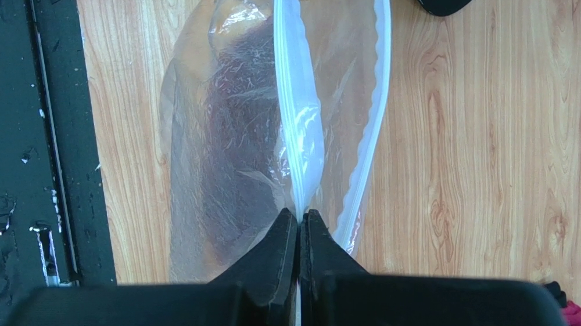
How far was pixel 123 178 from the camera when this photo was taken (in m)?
0.36

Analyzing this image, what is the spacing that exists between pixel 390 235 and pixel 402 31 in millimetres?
233

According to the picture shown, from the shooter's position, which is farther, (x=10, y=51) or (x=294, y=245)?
(x=10, y=51)

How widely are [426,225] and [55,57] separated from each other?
1.400ft

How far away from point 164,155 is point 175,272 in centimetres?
11.9

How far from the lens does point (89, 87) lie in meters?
0.35

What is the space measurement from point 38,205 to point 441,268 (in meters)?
0.44

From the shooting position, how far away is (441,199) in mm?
448

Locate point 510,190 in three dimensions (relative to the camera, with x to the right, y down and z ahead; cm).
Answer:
(28.3, 3.6, 47.3)

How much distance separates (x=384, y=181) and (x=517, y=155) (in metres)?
0.19

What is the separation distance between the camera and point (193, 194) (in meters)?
0.35

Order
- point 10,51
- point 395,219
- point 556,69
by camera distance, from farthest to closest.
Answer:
point 556,69, point 395,219, point 10,51

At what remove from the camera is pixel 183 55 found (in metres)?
0.35

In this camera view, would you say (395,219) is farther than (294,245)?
Yes

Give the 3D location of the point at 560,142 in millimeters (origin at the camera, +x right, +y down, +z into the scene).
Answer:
(357, -27, 485)

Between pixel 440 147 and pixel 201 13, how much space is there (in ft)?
0.99

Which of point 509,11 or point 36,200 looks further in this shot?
point 509,11

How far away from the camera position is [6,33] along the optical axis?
0.33 metres

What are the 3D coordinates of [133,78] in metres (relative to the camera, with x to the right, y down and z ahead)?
(-0.147, -0.080, 0.355)

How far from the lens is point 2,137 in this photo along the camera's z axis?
33.1cm

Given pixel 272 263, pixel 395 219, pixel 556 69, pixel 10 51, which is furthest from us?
pixel 556 69

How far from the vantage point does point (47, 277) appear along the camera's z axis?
1.149ft

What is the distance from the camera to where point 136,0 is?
0.35 meters
